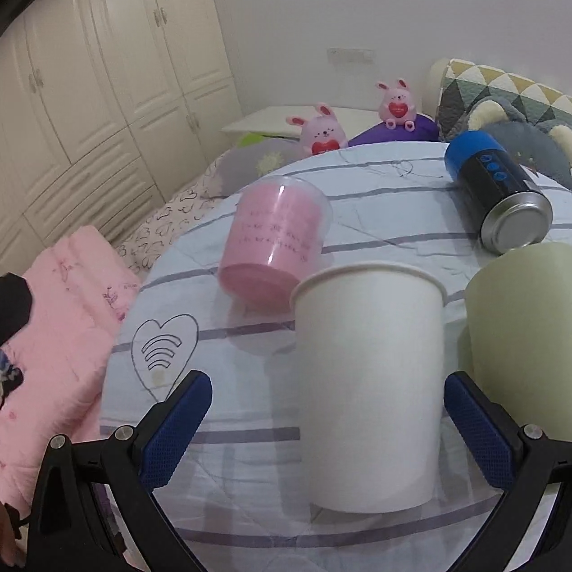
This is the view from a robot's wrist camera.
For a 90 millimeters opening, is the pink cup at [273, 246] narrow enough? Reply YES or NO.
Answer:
YES
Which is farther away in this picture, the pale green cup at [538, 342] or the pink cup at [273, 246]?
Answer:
the pink cup
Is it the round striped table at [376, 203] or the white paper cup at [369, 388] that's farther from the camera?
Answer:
the round striped table
